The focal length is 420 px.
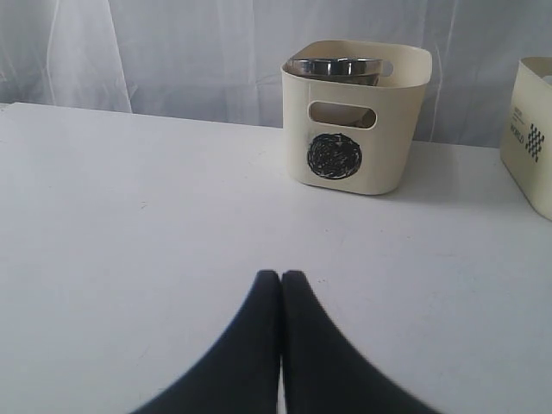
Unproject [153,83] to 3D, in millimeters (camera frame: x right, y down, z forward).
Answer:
(-255, -221, 901)

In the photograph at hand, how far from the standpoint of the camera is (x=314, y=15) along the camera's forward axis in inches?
30.26

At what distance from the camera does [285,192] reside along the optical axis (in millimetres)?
595

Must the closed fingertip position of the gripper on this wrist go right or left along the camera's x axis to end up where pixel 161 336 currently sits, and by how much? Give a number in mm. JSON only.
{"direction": "left", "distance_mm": 96}

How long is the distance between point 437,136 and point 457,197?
0.823ft

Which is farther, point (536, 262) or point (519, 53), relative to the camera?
point (519, 53)

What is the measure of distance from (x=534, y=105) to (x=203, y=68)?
0.58m

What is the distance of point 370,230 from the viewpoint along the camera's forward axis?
51.8 cm

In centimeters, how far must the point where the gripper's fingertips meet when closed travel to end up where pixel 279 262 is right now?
33.8

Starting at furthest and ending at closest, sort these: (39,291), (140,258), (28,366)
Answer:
(140,258)
(39,291)
(28,366)

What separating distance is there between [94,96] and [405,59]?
0.67m

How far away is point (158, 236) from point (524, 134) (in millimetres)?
528

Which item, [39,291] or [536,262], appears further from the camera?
[536,262]

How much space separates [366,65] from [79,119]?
1.809ft

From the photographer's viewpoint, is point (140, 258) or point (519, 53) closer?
point (140, 258)

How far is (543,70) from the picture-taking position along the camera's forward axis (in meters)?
0.66

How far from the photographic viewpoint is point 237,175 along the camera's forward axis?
0.64m

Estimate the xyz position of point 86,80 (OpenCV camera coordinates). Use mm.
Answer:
(-411, -235, 938)

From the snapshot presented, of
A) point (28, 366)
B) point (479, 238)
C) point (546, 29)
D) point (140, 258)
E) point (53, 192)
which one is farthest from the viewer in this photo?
point (546, 29)

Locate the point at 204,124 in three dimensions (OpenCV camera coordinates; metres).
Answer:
(-0.136, -0.124, 0.830)

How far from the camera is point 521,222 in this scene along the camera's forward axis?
543mm

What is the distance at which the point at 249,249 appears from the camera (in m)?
0.47

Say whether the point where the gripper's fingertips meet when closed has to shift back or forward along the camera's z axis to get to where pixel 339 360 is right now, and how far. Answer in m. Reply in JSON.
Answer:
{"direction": "back", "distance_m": 0.045}

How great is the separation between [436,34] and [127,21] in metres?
0.58

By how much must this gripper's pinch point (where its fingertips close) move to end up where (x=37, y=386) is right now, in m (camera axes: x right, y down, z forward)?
(-0.174, 0.113, 0.192)

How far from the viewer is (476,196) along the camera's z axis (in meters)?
0.60

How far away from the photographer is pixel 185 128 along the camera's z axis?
2.671 feet
